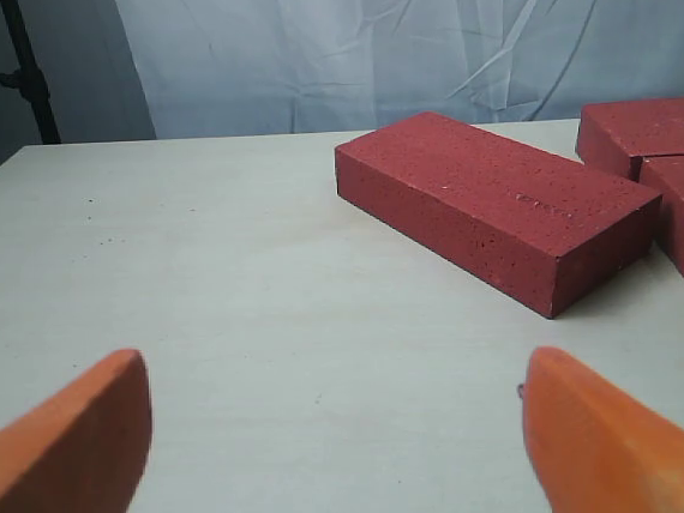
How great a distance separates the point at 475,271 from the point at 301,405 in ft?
0.564

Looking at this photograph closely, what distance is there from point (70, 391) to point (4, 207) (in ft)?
1.976

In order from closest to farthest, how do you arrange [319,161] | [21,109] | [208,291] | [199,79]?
[208,291] → [319,161] → [199,79] → [21,109]

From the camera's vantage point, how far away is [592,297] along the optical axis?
0.425 meters

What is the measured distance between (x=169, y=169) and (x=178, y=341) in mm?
300

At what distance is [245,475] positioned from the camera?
0.324 m

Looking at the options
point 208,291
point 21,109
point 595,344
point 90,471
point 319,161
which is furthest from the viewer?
point 21,109

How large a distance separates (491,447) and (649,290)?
7.43 inches

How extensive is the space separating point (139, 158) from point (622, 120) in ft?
1.684

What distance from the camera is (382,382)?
37.1cm

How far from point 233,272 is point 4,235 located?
0.247 metres

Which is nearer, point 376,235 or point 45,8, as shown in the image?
point 376,235

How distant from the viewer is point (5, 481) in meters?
0.073

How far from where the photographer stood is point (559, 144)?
2.100 ft

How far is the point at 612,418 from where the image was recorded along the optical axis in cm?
9.0

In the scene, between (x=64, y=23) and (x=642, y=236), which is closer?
(x=642, y=236)

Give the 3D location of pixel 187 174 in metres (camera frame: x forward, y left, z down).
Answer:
(0.648, 0.171, -0.091)

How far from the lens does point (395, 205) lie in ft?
1.644

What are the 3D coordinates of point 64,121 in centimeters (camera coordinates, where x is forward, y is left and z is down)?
(95.6, 45.4, -22.1)

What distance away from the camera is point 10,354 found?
0.418 metres

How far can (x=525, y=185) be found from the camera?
450 millimetres

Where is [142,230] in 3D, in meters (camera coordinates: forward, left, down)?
(0.550, 0.187, -0.024)

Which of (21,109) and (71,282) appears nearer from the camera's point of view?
(71,282)
